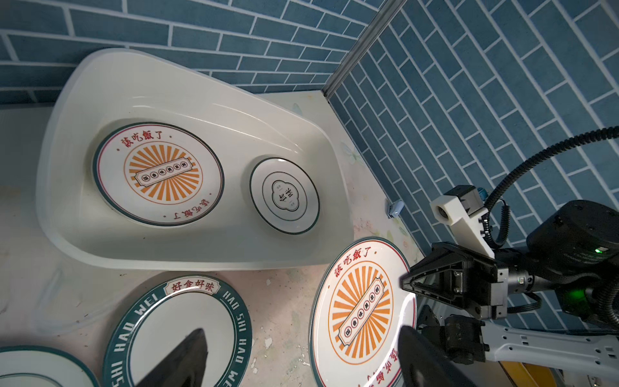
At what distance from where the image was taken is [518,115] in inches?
21.42

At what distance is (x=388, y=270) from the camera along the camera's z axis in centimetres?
27.6

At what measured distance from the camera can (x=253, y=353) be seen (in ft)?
1.170

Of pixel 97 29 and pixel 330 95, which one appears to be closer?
pixel 97 29

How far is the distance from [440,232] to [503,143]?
30.8 centimetres

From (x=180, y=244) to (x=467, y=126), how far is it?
76.9cm

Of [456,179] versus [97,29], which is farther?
[456,179]

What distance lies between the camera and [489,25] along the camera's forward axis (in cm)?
52.6

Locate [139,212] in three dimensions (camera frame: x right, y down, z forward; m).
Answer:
(-0.239, 0.000, 0.320)

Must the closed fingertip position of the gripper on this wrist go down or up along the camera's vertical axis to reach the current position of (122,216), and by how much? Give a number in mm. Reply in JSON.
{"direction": "up", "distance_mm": 45}

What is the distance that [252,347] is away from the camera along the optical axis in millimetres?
360

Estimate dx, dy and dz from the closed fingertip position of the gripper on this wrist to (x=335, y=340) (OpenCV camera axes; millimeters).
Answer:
(36, 72, 128)

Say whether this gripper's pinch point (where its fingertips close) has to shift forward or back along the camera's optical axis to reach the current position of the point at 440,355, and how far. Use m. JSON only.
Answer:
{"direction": "back", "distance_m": 0.021}

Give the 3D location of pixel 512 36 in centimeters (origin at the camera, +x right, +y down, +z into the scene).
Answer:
(49.2, -38.2, 50.8)

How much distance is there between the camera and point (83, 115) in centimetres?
29.4

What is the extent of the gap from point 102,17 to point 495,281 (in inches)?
23.13

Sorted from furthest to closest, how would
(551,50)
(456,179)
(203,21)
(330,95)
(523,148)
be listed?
1. (330,95)
2. (456,179)
3. (523,148)
4. (551,50)
5. (203,21)

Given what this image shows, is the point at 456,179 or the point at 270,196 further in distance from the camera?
the point at 456,179

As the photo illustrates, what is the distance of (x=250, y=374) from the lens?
344 mm

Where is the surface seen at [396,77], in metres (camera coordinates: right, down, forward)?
(0.302, -0.396, 0.688)

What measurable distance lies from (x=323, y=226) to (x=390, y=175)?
434mm

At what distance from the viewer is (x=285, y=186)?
0.513 metres

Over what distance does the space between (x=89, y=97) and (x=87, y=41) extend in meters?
0.079

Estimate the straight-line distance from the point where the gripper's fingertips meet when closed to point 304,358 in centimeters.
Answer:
36.7

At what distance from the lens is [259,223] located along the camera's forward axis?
1.459 ft

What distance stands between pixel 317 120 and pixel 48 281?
2.199ft

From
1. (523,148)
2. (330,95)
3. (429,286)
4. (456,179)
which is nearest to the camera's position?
(429,286)
